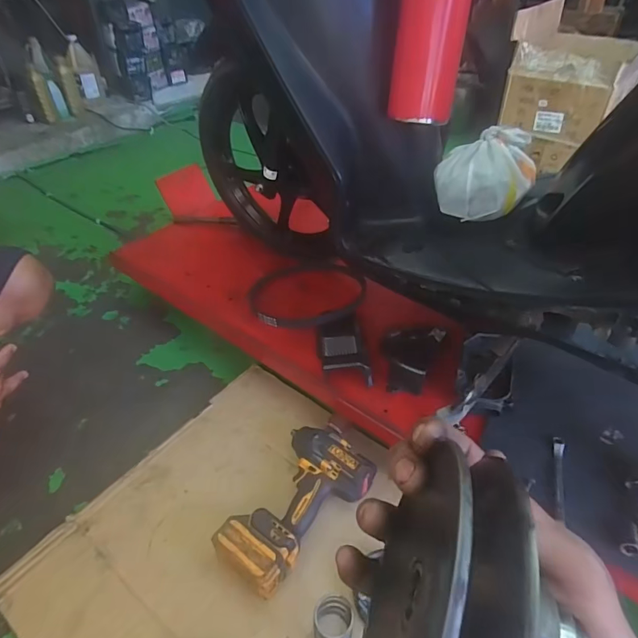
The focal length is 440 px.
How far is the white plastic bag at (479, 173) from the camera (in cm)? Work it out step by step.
Endpoints: (434, 173), (536, 173)
Real size ≈ 16.4 cm
Size in pixels = 536 - 434 = 102 px
Depth = focal length · real size / size in pixels = 440 · 16.4 / 102 = 70.7 cm
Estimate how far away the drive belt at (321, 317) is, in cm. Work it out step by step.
Endpoints: (247, 296), (366, 292)
Real size ≈ 26.4 cm
Size in pixels = √((366 - 247)² + (296 - 292)²) = 119 px
Depth = focal length · real size / size in pixels = 440 · 26.4 / 119 = 97.6 cm
